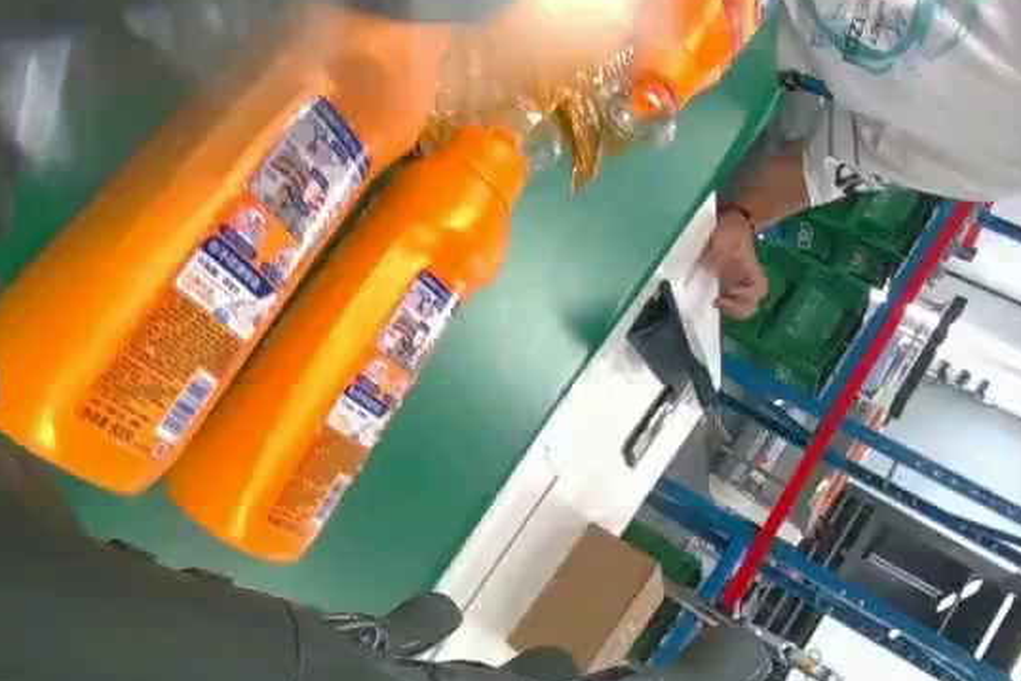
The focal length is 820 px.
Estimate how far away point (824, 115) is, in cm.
95.9
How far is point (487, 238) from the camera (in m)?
0.457
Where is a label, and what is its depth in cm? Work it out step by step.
Location: (185, 350)
Opposite edges: (119, 440), (348, 127)
Span in pixels = sqrt((348 - 119)^2 + (440 - 127)^2) = 388 px
Real span: about 15.6 cm
Depth = focal length * real span / span in pixels = 820 * 15.6 / 388 = 33.0 cm
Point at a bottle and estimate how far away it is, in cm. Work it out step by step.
Location: (269, 468)
Opposite edges: (221, 537), (504, 132)
Span in pixels = sqrt((504 - 221)^2 + (537 - 132)^2) = 494 px
Real span: about 26.7 cm
Depth = focal length * real span / span in pixels = 820 * 26.7 / 494 = 44.3 cm
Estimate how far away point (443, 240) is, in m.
0.438
